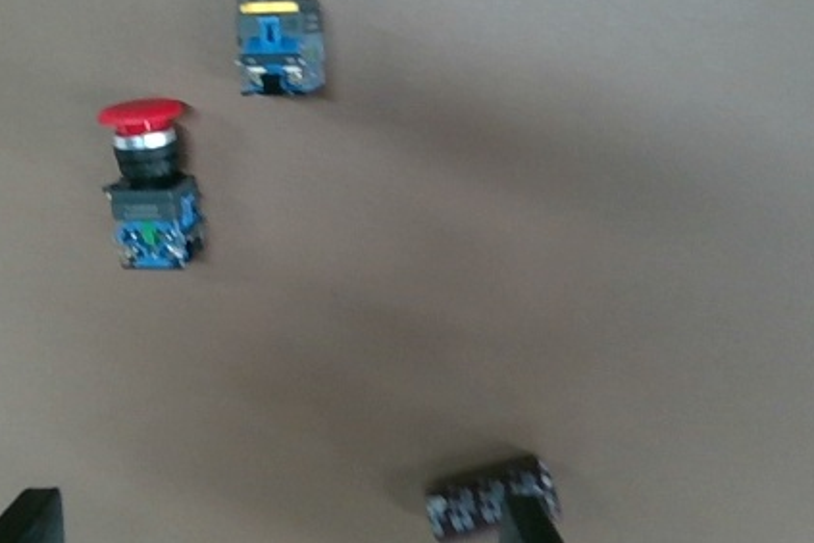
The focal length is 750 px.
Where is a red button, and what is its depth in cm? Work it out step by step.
Pixel: (147, 114)
Edge pixels: (99, 123), (183, 111)
Size in the image = √((183 − 99)² + (123 − 111)²) = 85 px
True size ≈ 3.8 cm
Distance = focal length × true size / size in the image = 750 × 3.8 / 85 = 33.5 cm
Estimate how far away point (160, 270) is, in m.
0.392
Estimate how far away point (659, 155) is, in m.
0.325
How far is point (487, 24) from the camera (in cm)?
32.2
